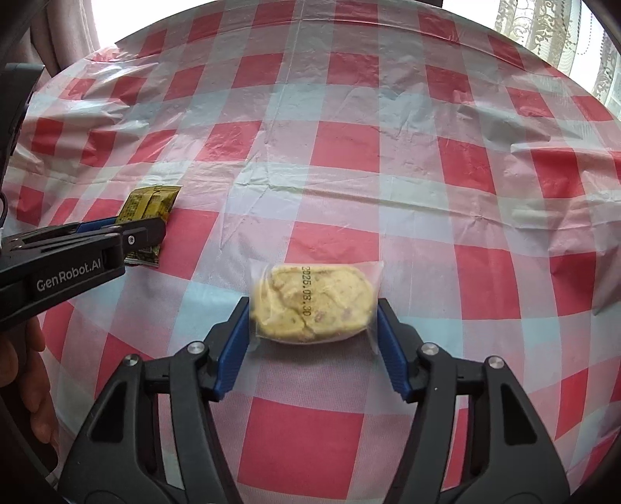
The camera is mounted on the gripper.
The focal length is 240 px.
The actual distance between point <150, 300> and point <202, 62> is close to 31 cm.
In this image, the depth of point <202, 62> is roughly 23 cm.
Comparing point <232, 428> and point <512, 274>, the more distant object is point <512, 274>.
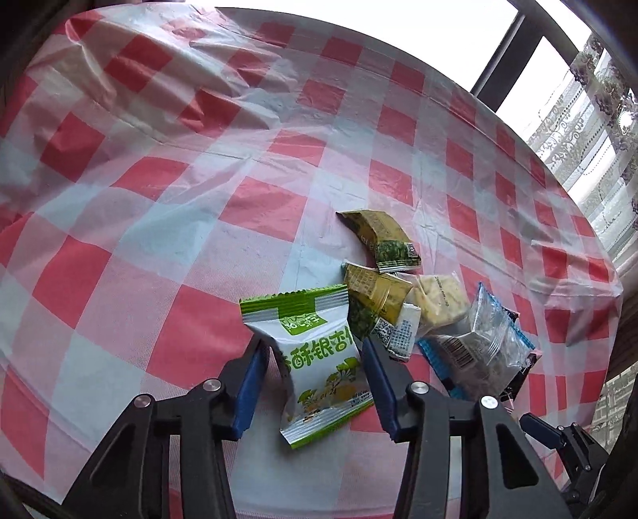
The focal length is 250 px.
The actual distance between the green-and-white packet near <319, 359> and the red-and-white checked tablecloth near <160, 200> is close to 16 cm.
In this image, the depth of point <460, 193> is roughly 29 cm.
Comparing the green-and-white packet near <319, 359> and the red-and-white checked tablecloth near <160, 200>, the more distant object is the red-and-white checked tablecloth.
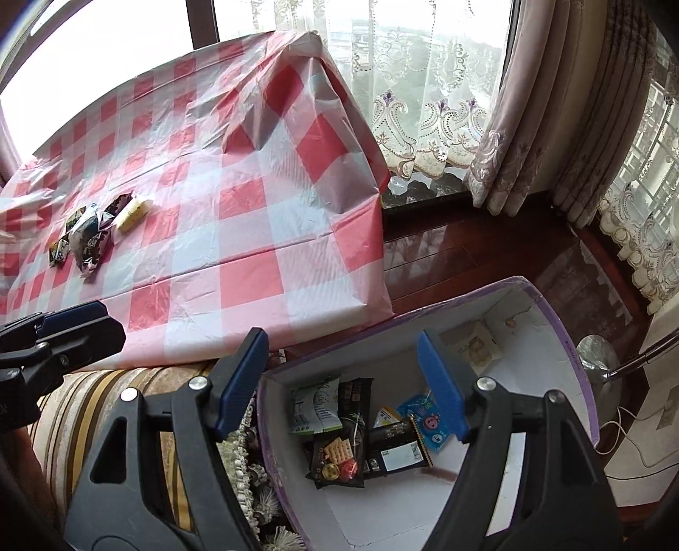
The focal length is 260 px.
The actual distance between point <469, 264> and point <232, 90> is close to 103 cm.
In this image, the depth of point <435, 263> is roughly 102 cm.
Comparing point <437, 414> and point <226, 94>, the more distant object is point <226, 94>.
